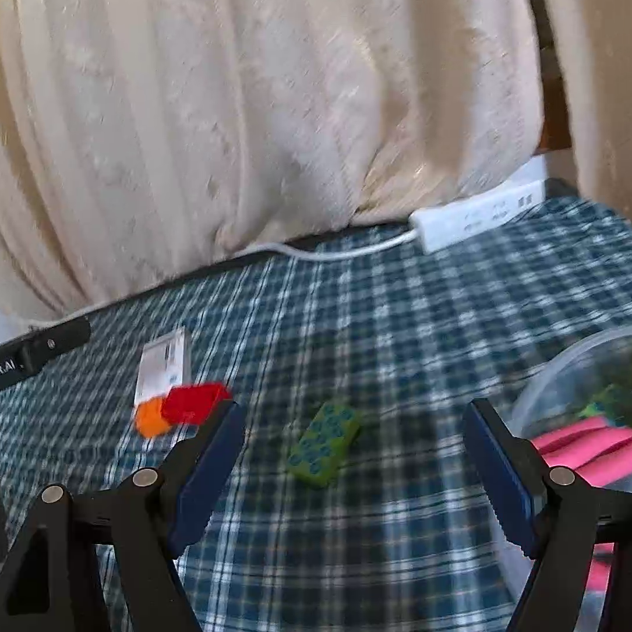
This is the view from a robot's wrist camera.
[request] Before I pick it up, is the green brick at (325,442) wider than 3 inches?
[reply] Nope
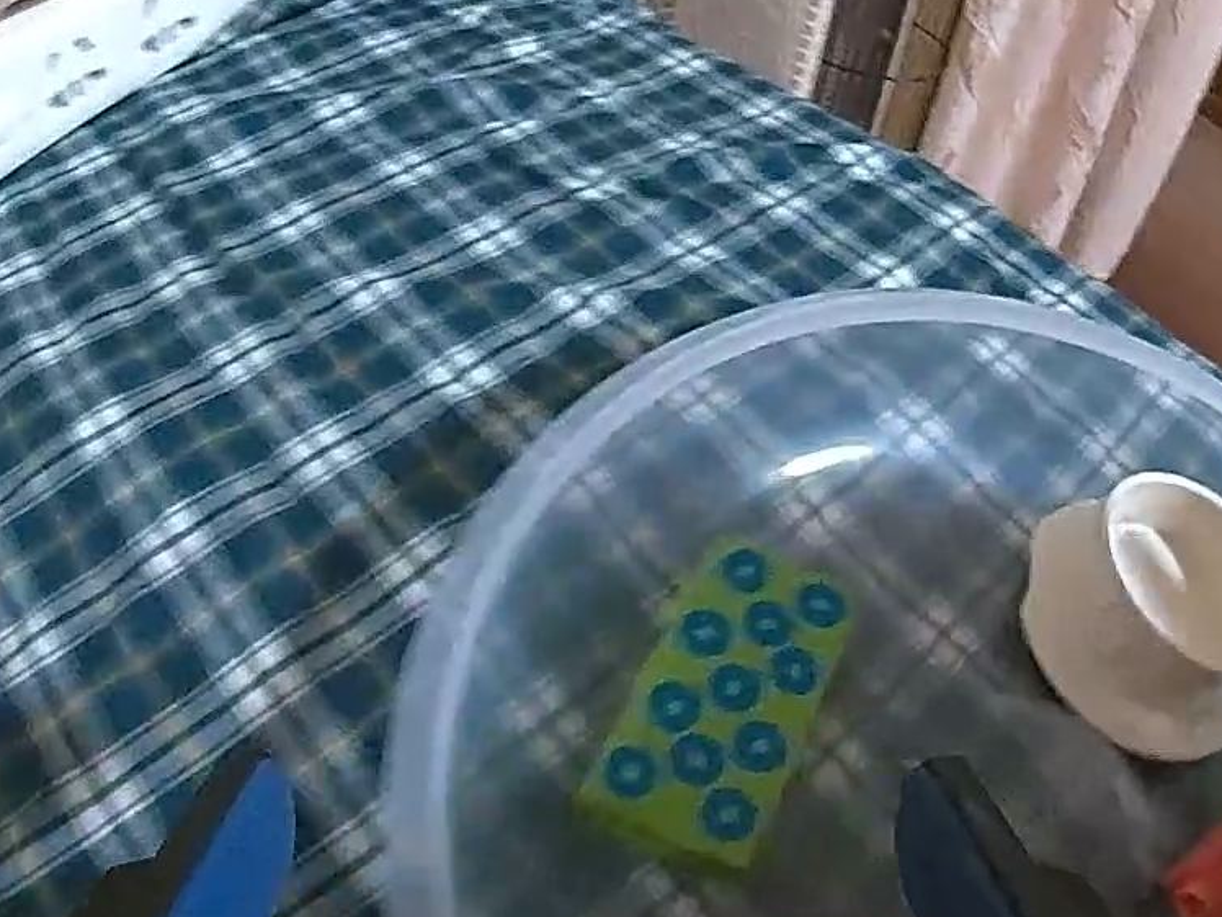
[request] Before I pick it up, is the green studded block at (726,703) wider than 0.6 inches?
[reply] Yep
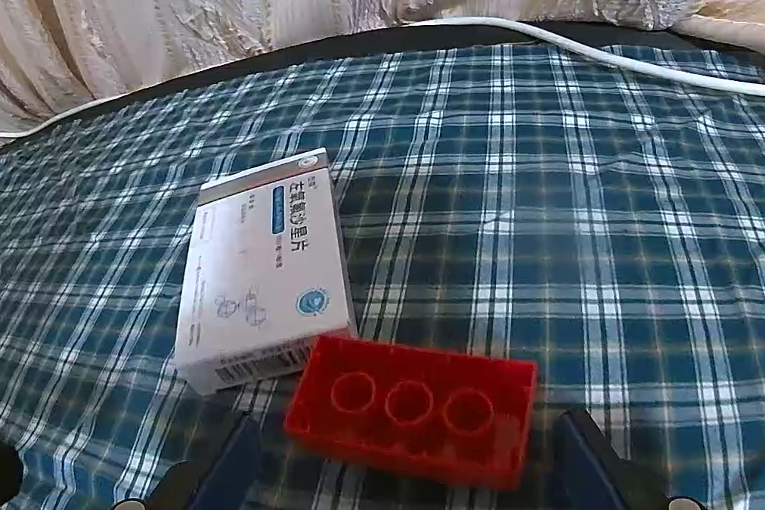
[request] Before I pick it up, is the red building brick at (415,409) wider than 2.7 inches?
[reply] Nope
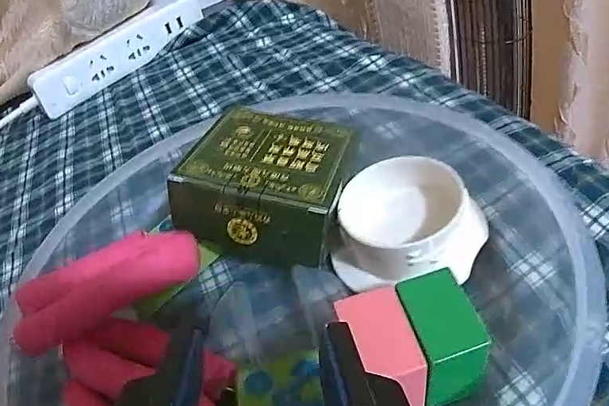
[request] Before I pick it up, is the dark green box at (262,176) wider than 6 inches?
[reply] Nope
